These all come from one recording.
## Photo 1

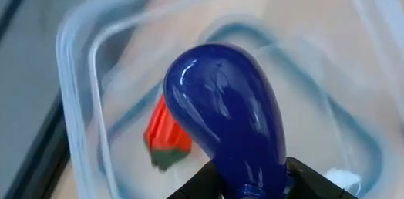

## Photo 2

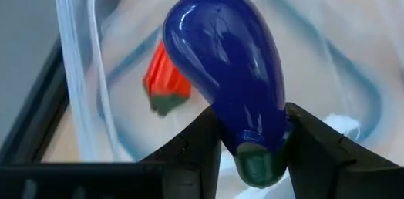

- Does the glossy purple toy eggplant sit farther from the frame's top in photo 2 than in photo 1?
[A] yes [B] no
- [B] no
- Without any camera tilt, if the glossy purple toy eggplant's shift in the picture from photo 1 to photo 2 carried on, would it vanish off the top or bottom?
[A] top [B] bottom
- [A] top
